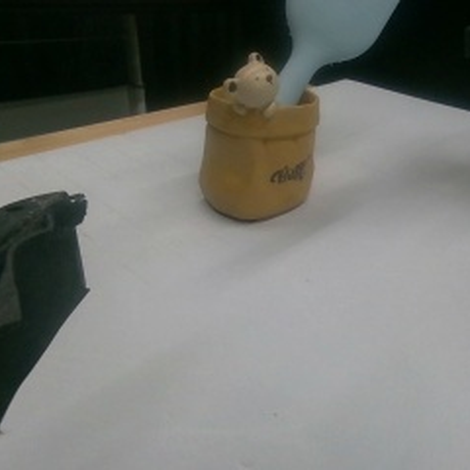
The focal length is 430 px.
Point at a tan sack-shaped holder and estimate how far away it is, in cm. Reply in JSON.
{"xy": [257, 161], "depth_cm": 26.6}
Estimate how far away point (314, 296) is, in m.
0.23
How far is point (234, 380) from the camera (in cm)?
17.9
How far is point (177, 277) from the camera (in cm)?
23.5
